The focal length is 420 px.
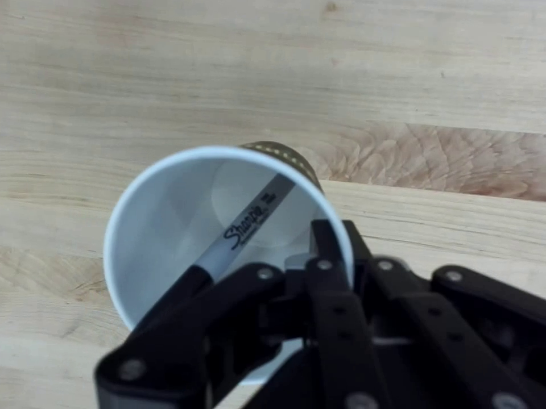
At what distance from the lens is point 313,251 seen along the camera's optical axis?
14.6cm

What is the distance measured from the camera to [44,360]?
0.38 meters

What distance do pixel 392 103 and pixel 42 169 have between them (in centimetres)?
26.1

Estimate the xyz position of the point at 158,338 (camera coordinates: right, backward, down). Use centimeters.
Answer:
(-2.6, -9.3, 3.0)

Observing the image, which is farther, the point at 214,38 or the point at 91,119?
the point at 91,119

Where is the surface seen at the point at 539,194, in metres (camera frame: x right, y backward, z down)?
(0.170, -0.273, -0.006)

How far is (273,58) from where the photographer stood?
0.882 feet

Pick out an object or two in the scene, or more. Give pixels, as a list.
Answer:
- Sharpie marker [249, 218]

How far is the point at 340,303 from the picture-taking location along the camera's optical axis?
0.10 m

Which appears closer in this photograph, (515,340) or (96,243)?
(515,340)

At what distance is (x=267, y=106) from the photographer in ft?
0.91

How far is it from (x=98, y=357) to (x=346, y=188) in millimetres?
265

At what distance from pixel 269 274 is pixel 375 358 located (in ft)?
0.15

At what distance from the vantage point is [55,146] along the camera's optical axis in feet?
1.01

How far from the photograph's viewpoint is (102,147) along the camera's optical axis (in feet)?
1.00

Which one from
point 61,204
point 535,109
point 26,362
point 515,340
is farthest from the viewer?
point 26,362

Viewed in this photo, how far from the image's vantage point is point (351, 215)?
0.29 meters

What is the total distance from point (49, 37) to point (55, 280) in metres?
0.19
